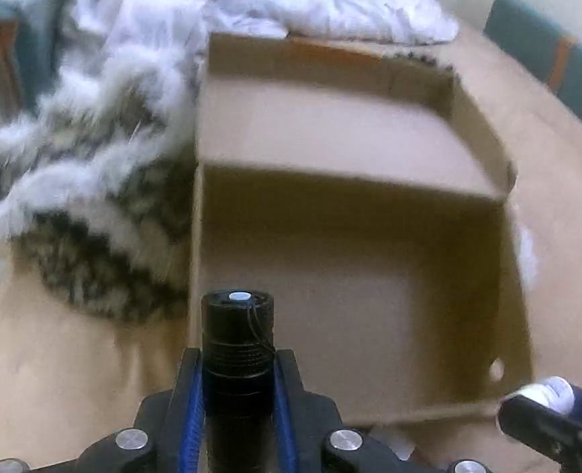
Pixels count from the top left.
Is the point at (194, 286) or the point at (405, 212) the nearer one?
point at (194, 286)
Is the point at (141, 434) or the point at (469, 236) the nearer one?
point at (141, 434)
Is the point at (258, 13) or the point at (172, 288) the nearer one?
point at (172, 288)
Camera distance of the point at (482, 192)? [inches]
13.9
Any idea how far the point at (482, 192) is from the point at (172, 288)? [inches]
11.6
